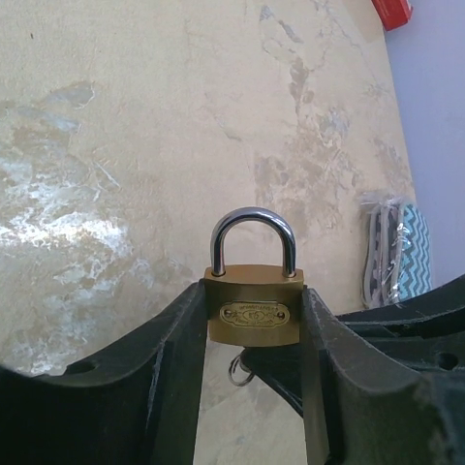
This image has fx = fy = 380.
Grasp planning: width of the brass padlock located at (254, 299)? Answer: 37 millimetres
Find the depth of the steel shackle located at (247, 213). Answer: 132 millimetres
